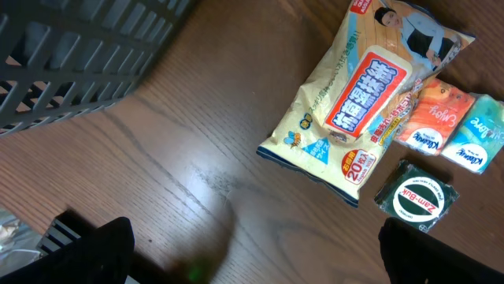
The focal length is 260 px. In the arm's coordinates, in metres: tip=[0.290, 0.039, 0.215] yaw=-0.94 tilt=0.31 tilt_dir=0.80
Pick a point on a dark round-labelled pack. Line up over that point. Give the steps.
Dark round-labelled pack: at (415, 197)
Where the gripper would land: (262, 146)
Gap right in the image: about 0.174 m
Gap up in the image: about -0.055 m
Image right, in the arm's axes = (cos(yaw), sin(yaw)) = (cos(-0.94), sin(-0.94)) = (0.590, -0.808)
Image up, in the arm's axes = (-sin(yaw), cos(yaw)) = (0.808, 0.590)
Move = gap right * image right + gap up * image up = 0.174 * (0.590, -0.808) + (-0.055) * (0.808, 0.590) = (0.058, -0.173) m
Target = tip + move = (0.290, 0.039) + (0.058, -0.173) = (0.348, -0.134) m
Length of the move = sqrt(0.058^2 + (-0.173)^2) = 0.182 m
Already lined up (within 0.02 m)? 0.182 >= 0.02, so no
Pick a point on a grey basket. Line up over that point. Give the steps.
Grey basket: at (83, 46)
Where the gripper would land: (262, 146)
Gap right in the image: about -0.118 m
Gap up in the image: about 0.085 m
Image right, in the arm's axes = (cos(yaw), sin(yaw)) = (cos(-0.94), sin(-0.94)) = (0.590, -0.808)
Image up, in the arm's axes = (-sin(yaw), cos(yaw)) = (0.808, 0.590)
Move = gap right * image right + gap up * image up = -0.118 * (0.590, -0.808) + 0.085 * (0.808, 0.590) = (-0.001, 0.145) m
Target = tip + move = (0.290, 0.039) + (-0.001, 0.145) = (0.289, 0.184) m
Length of the move = sqrt((-0.001)^2 + 0.145^2) = 0.145 m
Already lined up (within 0.02 m)? 0.145 >= 0.02, so no
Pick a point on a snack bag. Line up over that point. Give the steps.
Snack bag: at (392, 47)
Where the gripper would land: (262, 146)
Gap right in the image: about 0.122 m
Gap up in the image: about 0.102 m
Image right, in the arm's axes = (cos(yaw), sin(yaw)) = (cos(-0.94), sin(-0.94)) = (0.590, -0.808)
Image up, in the arm's axes = (-sin(yaw), cos(yaw)) = (0.808, 0.590)
Move = gap right * image right + gap up * image up = 0.122 * (0.590, -0.808) + 0.102 * (0.808, 0.590) = (0.154, -0.038) m
Target = tip + move = (0.290, 0.039) + (0.154, -0.038) = (0.444, 0.001) m
Length of the move = sqrt(0.154^2 + (-0.038)^2) = 0.159 m
Already lined up (within 0.02 m)? 0.159 >= 0.02, so no
